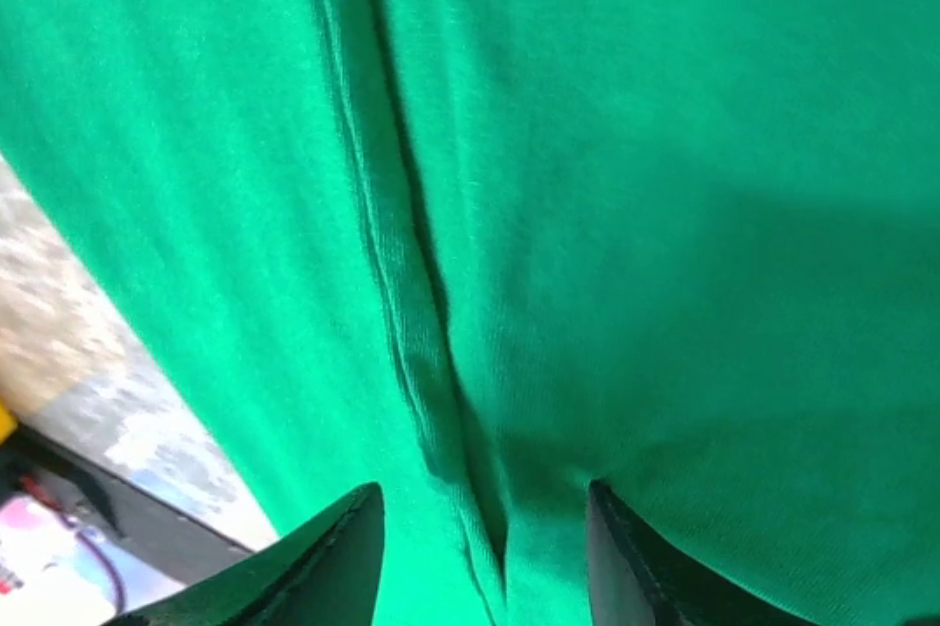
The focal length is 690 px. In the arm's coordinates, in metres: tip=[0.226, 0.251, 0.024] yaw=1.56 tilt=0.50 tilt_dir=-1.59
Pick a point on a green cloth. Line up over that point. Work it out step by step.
Green cloth: at (479, 254)
Spot straight below the gripper: (496, 478)
Gap right in the image: about -0.005 m
Gap up in the image: about 0.055 m
Image right, in the arm's axes = (cos(yaw), sin(yaw)) = (cos(1.56), sin(1.56)) = (0.011, 1.000)
Image up, in the arm's axes = (-sin(yaw), cos(yaw)) = (-1.000, 0.011)
Move = gap right * image right + gap up * image up = -0.005 * (0.011, 1.000) + 0.055 * (-1.000, 0.011) = (-0.055, -0.004) m
Goal = tip + move = (0.226, 0.251) + (-0.055, -0.004) = (0.171, 0.247) m
Length of the move = sqrt((-0.055)^2 + (-0.004)^2) = 0.055 m
Lined up before moving (within 0.02 m)? 0.055 >= 0.02, so no
